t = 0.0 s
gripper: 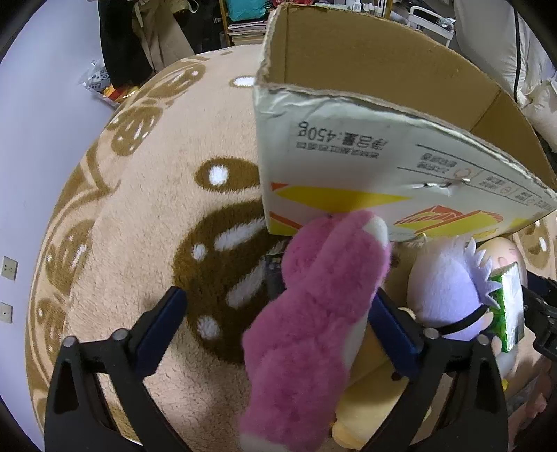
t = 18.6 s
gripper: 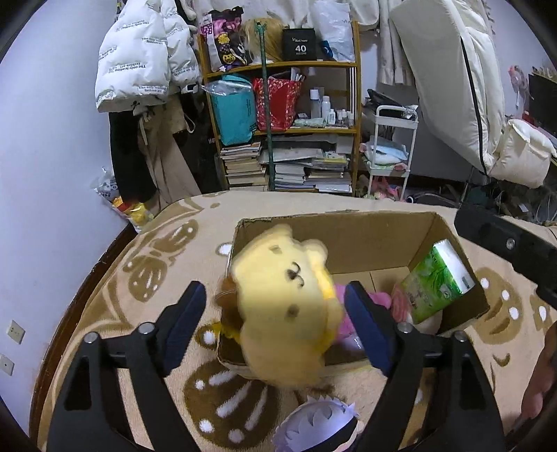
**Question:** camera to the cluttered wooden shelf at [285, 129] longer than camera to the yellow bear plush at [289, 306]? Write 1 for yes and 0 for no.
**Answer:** 1

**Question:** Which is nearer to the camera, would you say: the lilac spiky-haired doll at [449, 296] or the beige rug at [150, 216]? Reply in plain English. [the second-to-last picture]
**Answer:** Of the lilac spiky-haired doll at [449, 296] and the beige rug at [150, 216], the lower depth value goes to the lilac spiky-haired doll.

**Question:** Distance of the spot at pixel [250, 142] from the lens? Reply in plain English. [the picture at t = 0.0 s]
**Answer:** The distance from the camera to the spot at pixel [250, 142] is 179 mm.

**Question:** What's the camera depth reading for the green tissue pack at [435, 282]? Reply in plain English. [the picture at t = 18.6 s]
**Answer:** The camera is separated from the green tissue pack at [435, 282] by 144 mm.

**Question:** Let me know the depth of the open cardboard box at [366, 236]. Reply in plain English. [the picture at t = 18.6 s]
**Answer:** The image puts the open cardboard box at [366, 236] at a depth of 237 mm.

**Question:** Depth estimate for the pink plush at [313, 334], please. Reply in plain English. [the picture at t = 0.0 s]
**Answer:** The image puts the pink plush at [313, 334] at a depth of 69 mm.

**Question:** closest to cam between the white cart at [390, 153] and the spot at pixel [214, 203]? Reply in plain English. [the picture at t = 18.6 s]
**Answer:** Of the white cart at [390, 153] and the spot at pixel [214, 203], the lower depth value goes to the spot at pixel [214, 203].

